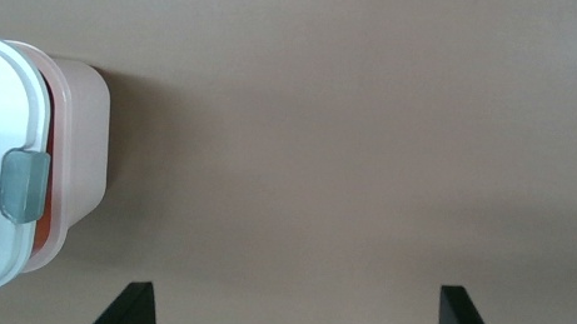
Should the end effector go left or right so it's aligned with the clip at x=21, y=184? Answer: left
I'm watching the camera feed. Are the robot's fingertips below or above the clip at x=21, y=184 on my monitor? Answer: below
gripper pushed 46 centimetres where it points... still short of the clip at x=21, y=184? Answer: nope
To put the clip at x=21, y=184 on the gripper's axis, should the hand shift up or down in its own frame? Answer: down
